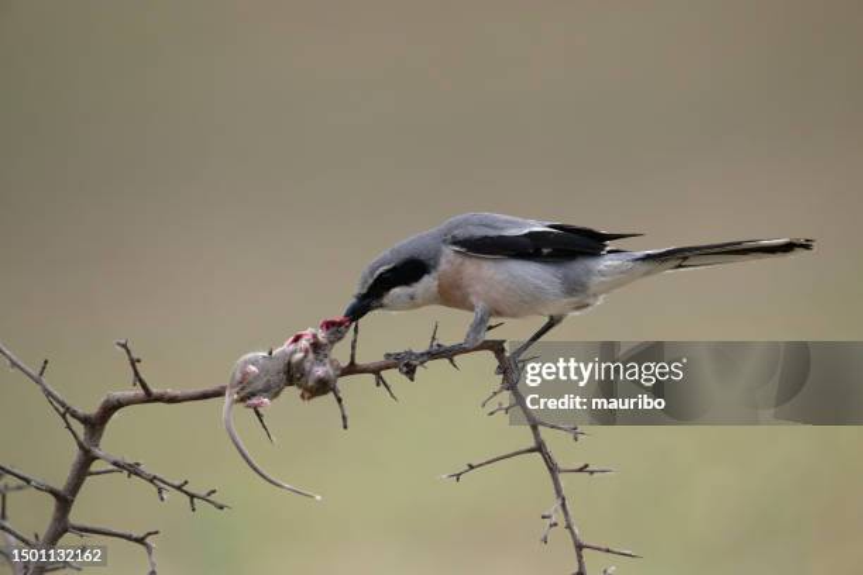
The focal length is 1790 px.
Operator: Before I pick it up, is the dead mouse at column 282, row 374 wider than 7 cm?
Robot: nope
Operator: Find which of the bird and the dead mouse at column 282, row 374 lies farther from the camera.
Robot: the bird
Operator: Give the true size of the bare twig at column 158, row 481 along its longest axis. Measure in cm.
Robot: 6.5 cm
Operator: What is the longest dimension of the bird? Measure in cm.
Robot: 26.0 cm
